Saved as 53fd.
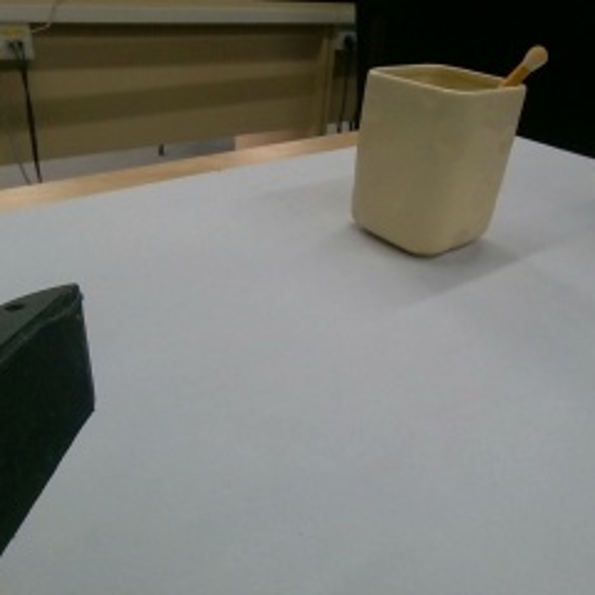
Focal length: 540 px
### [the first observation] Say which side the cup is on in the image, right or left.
right

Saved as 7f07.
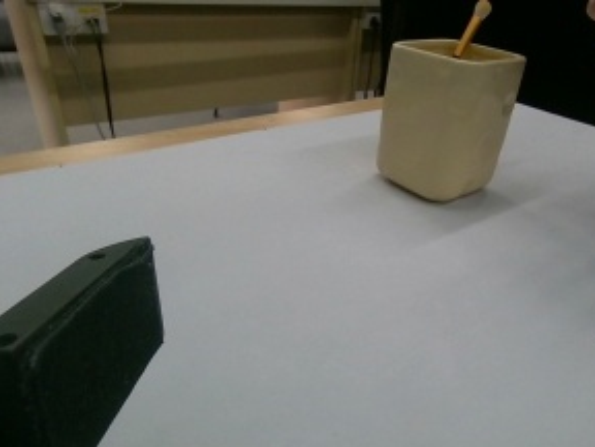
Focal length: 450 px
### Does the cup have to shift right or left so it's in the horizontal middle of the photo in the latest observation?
left

